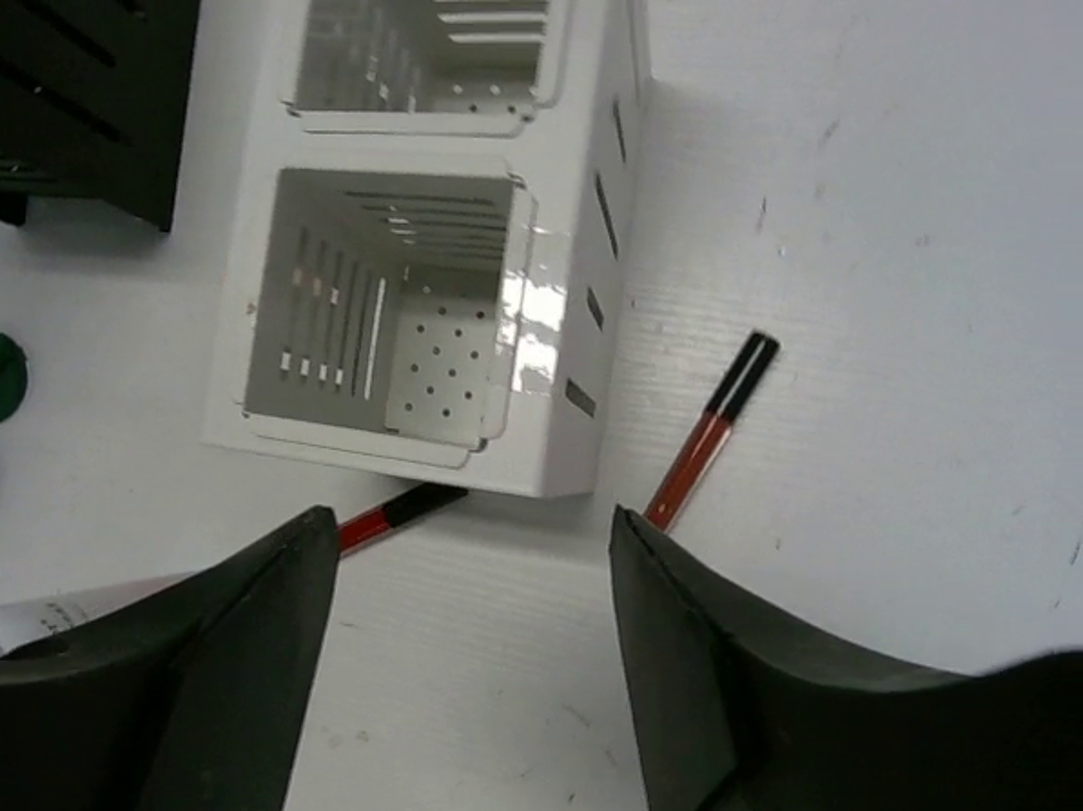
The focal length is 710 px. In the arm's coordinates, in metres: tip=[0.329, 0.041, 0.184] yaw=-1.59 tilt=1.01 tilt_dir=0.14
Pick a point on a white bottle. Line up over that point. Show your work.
White bottle: pixel (0, 630)
Going straight down, the gripper lands at: (584, 521)
Offset right in the picture ≈ -0.178 m
Offset up in the picture ≈ -0.037 m
Picture right, in the arm's axes = (cos(yaw), sin(yaw)) = (cos(-1.59), sin(-1.59)) = (-0.019, -1.000)
Picture up, in the arm's axes = (-sin(yaw), cos(yaw)) = (1.000, -0.019)
Move = offset right * picture right + offset up * picture up = -0.178 * (-0.019, -1.000) + (-0.037) * (1.000, -0.019) = (-0.034, 0.179) m
Goal = tip + move = (0.329, 0.041) + (-0.034, 0.179) = (0.295, 0.220) m
Length of the move = sqrt((-0.034)^2 + 0.179^2) = 0.182 m
Already lined up (within 0.02 m)? 0.182 >= 0.02, so no
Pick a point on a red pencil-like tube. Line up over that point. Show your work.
Red pencil-like tube: pixel (697, 454)
Going straight down, the gripper lands at: (584, 521)
Offset right in the picture ≈ 0.048 m
Offset up in the picture ≈ 0.028 m
Picture right, in the arm's axes = (cos(yaw), sin(yaw)) = (cos(-1.59), sin(-1.59)) = (-0.019, -1.000)
Picture up, in the arm's axes = (-sin(yaw), cos(yaw)) = (1.000, -0.019)
Move = offset right * picture right + offset up * picture up = 0.048 * (-0.019, -1.000) + 0.028 * (1.000, -0.019) = (0.027, -0.049) m
Goal = tip + move = (0.329, 0.041) + (0.027, -0.049) = (0.356, -0.008) m
Length of the move = sqrt(0.027^2 + (-0.049)^2) = 0.056 m
Already lined up (within 0.02 m)? 0.056 >= 0.02, so no
